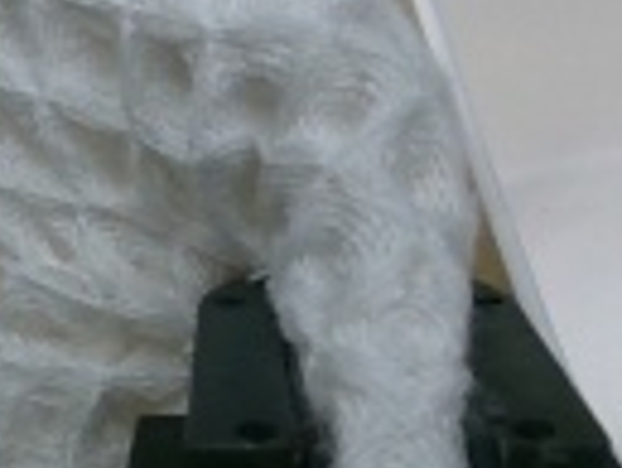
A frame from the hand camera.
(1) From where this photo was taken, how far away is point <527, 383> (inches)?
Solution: 3.4
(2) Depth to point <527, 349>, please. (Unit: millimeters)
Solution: 92
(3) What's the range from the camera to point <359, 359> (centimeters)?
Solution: 8.6
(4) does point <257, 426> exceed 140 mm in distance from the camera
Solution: no
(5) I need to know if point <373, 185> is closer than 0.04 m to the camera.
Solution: no
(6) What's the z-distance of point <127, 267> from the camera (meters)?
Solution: 0.107
